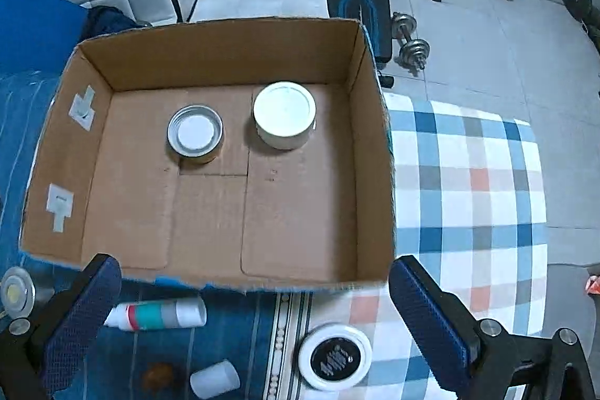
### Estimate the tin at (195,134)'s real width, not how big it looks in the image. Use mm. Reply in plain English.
A grasp on the tin at (195,134) requires a jaw opening of about 64 mm.

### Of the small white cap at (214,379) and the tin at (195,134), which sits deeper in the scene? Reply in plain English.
From the camera's viewpoint, the farther of the small white cap at (214,379) and the tin at (195,134) is the tin.

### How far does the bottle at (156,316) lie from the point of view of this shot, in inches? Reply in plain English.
From the lens, the bottle at (156,316) is about 11.5 in away.

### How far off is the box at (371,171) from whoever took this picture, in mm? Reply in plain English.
Relative to the camera, the box at (371,171) sits at a depth of 283 mm.

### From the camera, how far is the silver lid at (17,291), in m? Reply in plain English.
The silver lid at (17,291) appears at a camera distance of 0.288 m.

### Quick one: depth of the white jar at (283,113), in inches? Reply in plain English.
From the lens, the white jar at (283,113) is about 13.1 in away.

